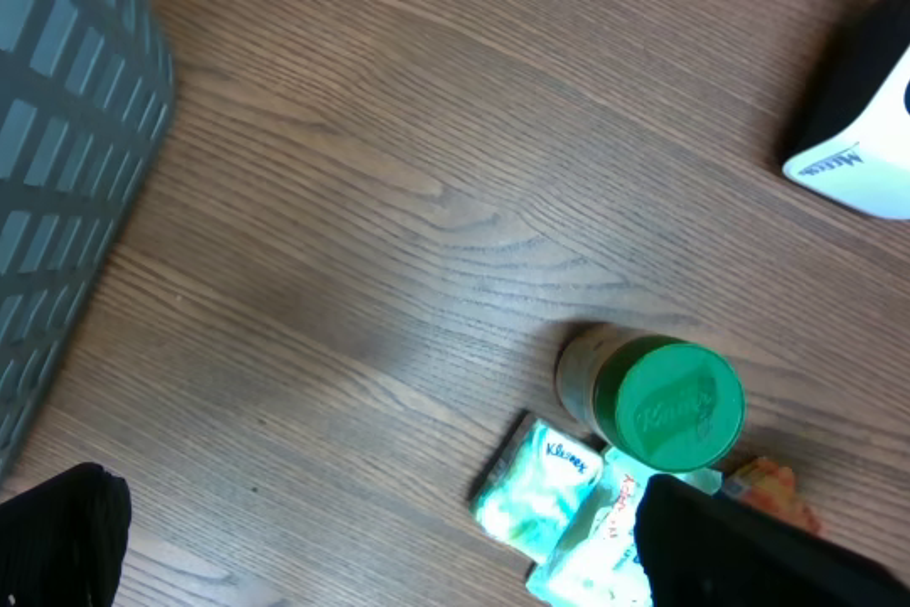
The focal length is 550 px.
If you compare the jar and the grey basket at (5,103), the one nearest the gripper jaws is the grey basket.
